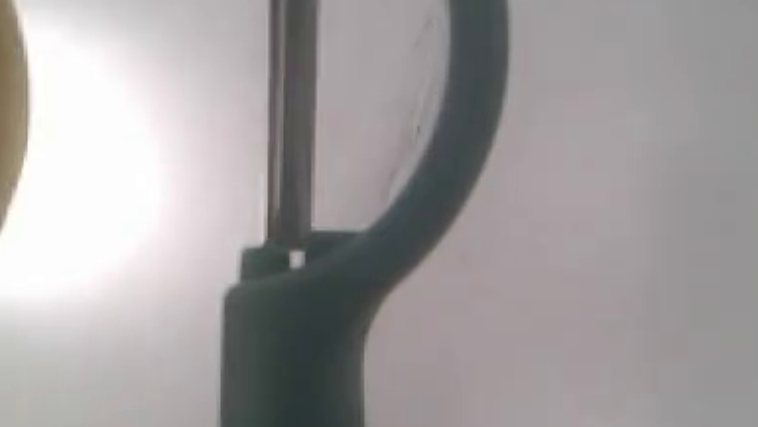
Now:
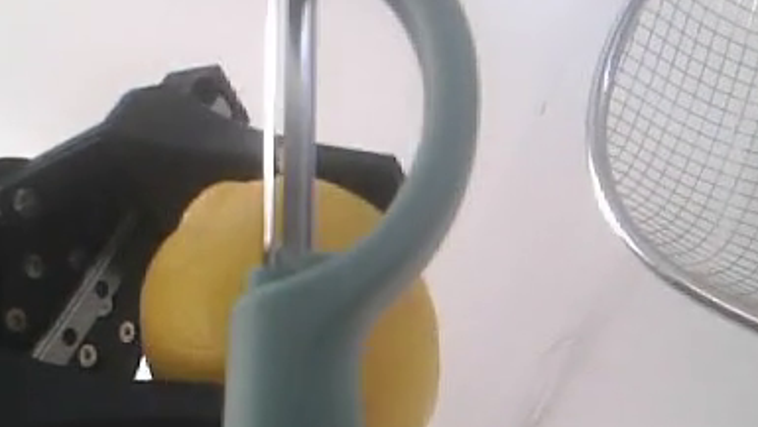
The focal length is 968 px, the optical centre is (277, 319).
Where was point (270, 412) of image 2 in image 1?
moved
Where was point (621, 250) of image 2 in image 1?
out of view
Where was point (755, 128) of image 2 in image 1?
out of view
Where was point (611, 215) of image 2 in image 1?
out of view
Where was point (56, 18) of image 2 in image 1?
out of view
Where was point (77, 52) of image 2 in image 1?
out of view
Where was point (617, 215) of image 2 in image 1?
out of view
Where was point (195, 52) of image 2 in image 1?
out of view
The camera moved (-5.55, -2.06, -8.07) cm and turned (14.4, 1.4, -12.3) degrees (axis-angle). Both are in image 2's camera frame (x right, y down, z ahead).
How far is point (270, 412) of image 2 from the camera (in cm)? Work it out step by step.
Same point in image 1: it moved, so can't triangulate
Estimated depth: about 10.8 cm
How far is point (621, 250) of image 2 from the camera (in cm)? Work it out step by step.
Same point in image 1: out of view, so can't triangulate
Estimated depth: about 39.3 cm
